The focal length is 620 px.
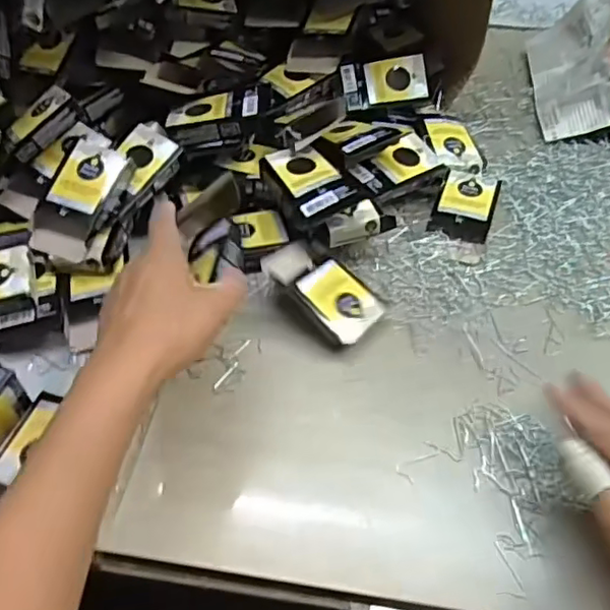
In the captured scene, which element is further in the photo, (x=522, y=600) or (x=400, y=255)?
(x=400, y=255)

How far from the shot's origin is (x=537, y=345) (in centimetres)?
49.1

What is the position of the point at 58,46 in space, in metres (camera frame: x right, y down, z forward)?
(-0.241, -0.253, 0.601)

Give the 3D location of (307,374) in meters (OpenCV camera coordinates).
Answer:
(0.002, 0.055, 0.487)

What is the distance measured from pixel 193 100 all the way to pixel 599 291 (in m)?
0.405

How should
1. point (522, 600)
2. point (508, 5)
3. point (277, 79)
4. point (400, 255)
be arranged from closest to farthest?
point (522, 600) → point (400, 255) → point (277, 79) → point (508, 5)

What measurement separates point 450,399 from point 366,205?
18.0 centimetres

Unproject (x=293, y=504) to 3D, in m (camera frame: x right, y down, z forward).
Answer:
(-0.008, 0.136, 0.420)

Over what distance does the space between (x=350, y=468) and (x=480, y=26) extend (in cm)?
46.0

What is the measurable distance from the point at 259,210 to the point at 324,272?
11.7 cm

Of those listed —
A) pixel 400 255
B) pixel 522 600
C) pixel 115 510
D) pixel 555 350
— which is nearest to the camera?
pixel 522 600

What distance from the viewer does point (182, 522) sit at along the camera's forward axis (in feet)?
1.360

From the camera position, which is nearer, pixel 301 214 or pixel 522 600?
pixel 522 600

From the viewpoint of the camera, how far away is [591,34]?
69.3 centimetres

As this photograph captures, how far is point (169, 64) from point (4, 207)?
0.672ft

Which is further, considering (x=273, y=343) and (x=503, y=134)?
(x=503, y=134)

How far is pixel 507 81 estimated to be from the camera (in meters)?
0.736

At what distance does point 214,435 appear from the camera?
0.455m

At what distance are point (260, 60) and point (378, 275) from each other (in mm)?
262

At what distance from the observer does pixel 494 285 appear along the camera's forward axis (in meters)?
0.532

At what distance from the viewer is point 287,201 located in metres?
0.524

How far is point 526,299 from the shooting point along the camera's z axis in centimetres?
52.1

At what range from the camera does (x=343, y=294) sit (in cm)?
49.3
